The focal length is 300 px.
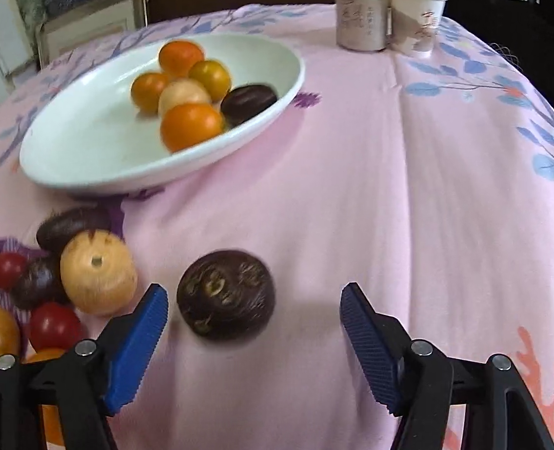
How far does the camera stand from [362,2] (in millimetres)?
254

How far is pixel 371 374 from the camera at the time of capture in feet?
0.248

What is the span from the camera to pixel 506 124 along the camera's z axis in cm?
18.9

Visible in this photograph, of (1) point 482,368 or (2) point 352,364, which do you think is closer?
(1) point 482,368

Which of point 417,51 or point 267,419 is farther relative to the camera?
point 417,51

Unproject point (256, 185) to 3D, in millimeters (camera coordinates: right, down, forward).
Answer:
(-12, -23, 180)

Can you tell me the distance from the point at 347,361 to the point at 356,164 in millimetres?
119

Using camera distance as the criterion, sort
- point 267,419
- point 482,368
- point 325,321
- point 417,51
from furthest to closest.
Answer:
point 417,51 > point 325,321 > point 267,419 > point 482,368

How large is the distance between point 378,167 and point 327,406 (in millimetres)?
139

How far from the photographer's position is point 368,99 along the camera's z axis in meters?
0.232

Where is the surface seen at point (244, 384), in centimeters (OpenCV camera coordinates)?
(-1.2, 6.7, 11.2)

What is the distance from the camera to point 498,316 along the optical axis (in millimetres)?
113

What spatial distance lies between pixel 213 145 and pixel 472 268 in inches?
5.90

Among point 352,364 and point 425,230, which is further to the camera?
point 425,230

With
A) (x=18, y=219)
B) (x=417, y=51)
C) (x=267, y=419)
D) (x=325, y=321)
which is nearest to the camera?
(x=267, y=419)

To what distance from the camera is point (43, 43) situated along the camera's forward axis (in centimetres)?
89.3

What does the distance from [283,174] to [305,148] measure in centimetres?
2.8

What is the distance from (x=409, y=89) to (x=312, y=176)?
14.8 centimetres

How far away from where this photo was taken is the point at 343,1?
0.265 meters

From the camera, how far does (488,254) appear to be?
0.133 m

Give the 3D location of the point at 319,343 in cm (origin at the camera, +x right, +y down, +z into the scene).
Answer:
(1.8, 5.1, 12.0)

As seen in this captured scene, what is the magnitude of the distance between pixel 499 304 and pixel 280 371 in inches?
4.39

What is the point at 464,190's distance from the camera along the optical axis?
0.522 feet
